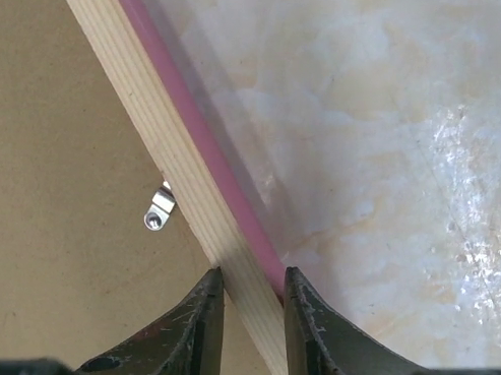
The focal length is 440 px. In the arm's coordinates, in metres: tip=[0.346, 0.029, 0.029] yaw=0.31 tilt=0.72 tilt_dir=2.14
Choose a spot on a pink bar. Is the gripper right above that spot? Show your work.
Pink bar: at (130, 6)
Spot straight below the gripper: (260, 271)
Gap right in the picture ≈ -0.042 m
Gap up in the picture ≈ 0.088 m
Picture right, in the arm's axes = (cos(yaw), sin(yaw)) = (cos(0.31), sin(0.31)) = (0.952, 0.305)
Picture up, in the arm's axes = (-sin(yaw), cos(yaw)) = (-0.305, 0.952)
Move = gap right · picture right + gap up · picture up = -0.042 · (0.952, 0.305) + 0.088 · (-0.305, 0.952) = (-0.067, 0.071) m
Goal = tip + move = (0.346, 0.029) + (-0.067, 0.071) = (0.279, 0.100) m
Length of the move = √((-0.067)² + 0.071²) = 0.098 m
Lined up (within 0.02 m)? 0.098 ≥ 0.02, so no
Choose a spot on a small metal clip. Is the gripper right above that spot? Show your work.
Small metal clip: at (157, 214)
Spot straight below the gripper: (260, 271)
Gap right in the picture ≈ -0.041 m
Gap up in the picture ≈ 0.017 m
Picture right, in the arm's axes = (cos(yaw), sin(yaw)) = (cos(0.31), sin(0.31)) = (0.952, 0.305)
Picture up, in the arm's axes = (-sin(yaw), cos(yaw)) = (-0.305, 0.952)
Move = gap right · picture right + gap up · picture up = -0.041 · (0.952, 0.305) + 0.017 · (-0.305, 0.952) = (-0.044, 0.004) m
Goal = tip + move = (0.346, 0.029) + (-0.044, 0.004) = (0.302, 0.033) m
Length of the move = √((-0.044)² + 0.004²) = 0.044 m
Lined up (within 0.02 m)? 0.044 ≥ 0.02, so no
